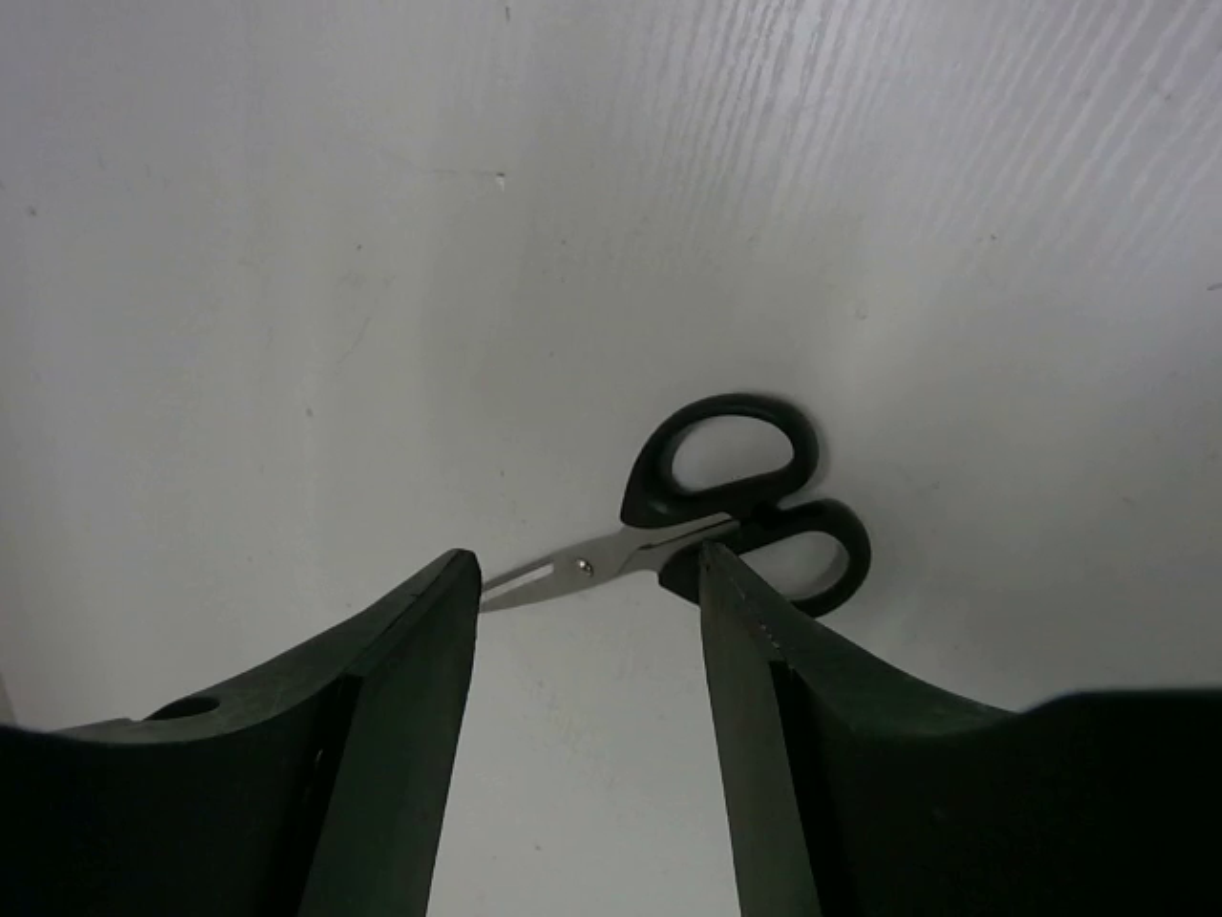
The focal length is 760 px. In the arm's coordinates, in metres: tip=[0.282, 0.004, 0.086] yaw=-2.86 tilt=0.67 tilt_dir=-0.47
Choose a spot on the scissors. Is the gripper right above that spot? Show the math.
Scissors: pixel (669, 520)
Going straight down, the gripper lands at: (715, 447)
Offset right in the picture ~ -0.011 m
Offset up in the picture ~ -0.023 m
Picture right, in the arm's axes = (cos(yaw), sin(yaw)) = (cos(-2.86), sin(-2.86)) = (-0.961, -0.278)
Picture up, in the arm's axes = (-sin(yaw), cos(yaw)) = (0.278, -0.961)
Move = offset right * picture right + offset up * picture up = -0.011 * (-0.961, -0.278) + (-0.023) * (0.278, -0.961) = (0.004, 0.025) m
New position = tip + move = (0.282, 0.004) + (0.004, 0.025) = (0.286, 0.029) m
Length of the move = sqrt(0.004**2 + 0.025**2) = 0.025 m
Lined up (within 0.02 m)? 0.025 >= 0.02, so no
